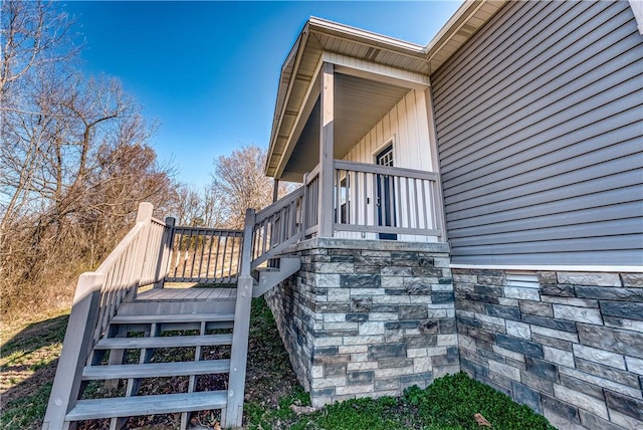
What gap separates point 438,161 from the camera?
3764 mm

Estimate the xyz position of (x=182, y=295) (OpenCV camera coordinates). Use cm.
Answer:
(-179, 104, 321)

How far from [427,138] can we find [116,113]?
1045 centimetres

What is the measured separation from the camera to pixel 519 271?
2467 millimetres

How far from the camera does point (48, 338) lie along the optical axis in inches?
184

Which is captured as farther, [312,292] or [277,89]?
[277,89]

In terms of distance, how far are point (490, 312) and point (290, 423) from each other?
7.61 feet

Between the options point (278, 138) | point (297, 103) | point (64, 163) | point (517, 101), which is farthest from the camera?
point (64, 163)

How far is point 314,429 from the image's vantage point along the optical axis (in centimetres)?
221

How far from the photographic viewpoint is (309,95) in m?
4.32

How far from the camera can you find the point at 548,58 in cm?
249

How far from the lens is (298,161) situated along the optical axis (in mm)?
7406

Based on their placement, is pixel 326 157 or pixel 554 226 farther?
pixel 326 157

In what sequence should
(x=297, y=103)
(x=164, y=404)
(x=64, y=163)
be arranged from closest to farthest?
(x=164, y=404), (x=297, y=103), (x=64, y=163)

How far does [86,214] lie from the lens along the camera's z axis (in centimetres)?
731

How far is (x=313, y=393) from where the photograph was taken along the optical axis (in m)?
2.57

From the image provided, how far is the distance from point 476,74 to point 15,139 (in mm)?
10222

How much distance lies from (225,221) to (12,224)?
9372 mm

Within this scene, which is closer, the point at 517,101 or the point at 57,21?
the point at 517,101

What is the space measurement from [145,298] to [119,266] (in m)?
0.51

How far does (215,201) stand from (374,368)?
14500 mm

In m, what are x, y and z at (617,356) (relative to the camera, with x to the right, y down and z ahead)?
(2.06, 0.98, 1.74)

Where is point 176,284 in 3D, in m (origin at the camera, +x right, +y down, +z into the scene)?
(-4.60, 2.21, 7.94)
